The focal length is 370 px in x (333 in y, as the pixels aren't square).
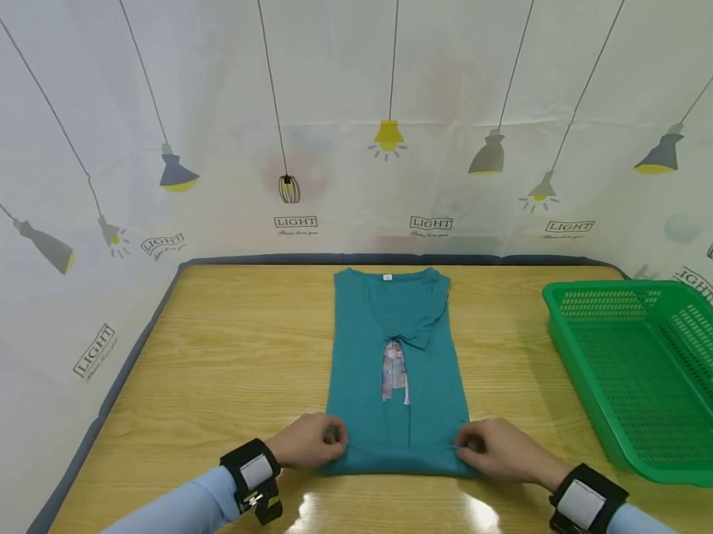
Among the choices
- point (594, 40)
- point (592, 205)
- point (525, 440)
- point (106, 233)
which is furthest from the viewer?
point (592, 205)

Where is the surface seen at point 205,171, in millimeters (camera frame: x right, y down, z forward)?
(-274, -194, 672)

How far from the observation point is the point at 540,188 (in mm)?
728

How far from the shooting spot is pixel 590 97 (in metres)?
0.60

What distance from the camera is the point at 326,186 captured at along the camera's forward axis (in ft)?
2.42

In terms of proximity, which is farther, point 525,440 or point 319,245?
point 319,245

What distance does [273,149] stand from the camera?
26.47 inches

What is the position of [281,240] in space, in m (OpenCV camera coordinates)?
(-0.171, -0.068, 0.843)

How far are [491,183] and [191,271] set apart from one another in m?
0.69

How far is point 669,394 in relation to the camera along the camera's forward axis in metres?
0.63

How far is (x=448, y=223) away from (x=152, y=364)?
26.08 inches

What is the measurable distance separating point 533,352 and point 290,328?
0.46 m

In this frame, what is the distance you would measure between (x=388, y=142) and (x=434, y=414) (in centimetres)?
52.0

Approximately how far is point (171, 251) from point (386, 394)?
561 millimetres

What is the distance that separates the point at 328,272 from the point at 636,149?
628mm

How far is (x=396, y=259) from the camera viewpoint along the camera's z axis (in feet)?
2.91

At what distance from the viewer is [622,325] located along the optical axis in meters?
0.70

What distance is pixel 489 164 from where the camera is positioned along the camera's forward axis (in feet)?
2.25

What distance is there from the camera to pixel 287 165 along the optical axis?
27.58 inches

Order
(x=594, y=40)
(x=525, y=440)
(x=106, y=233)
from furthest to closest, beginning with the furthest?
(x=106, y=233) > (x=594, y=40) > (x=525, y=440)

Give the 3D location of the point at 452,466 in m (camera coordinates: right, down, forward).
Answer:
(0.138, 0.321, 0.542)

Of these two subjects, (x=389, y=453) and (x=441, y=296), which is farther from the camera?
(x=441, y=296)

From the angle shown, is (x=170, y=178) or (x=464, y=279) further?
(x=464, y=279)
